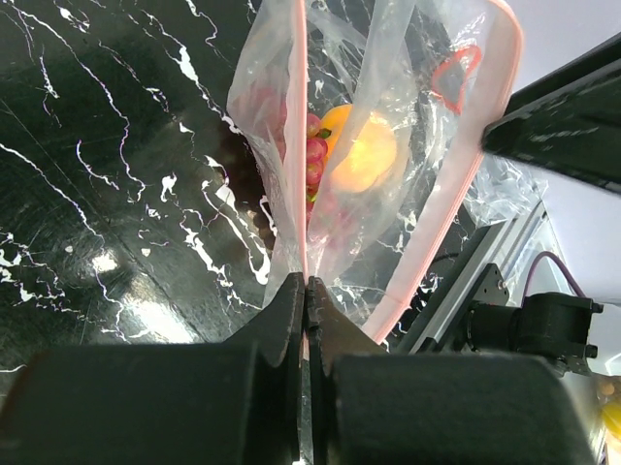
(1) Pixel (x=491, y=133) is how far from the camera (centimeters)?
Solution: 15.7 cm
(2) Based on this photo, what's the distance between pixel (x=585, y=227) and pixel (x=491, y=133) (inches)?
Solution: 25.4 in
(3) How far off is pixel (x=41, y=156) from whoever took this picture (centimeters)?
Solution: 24.5 cm
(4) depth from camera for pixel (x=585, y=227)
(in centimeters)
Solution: 65.8 cm
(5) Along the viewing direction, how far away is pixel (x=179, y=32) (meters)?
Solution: 0.304 m
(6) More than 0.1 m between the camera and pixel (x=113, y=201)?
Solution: yep
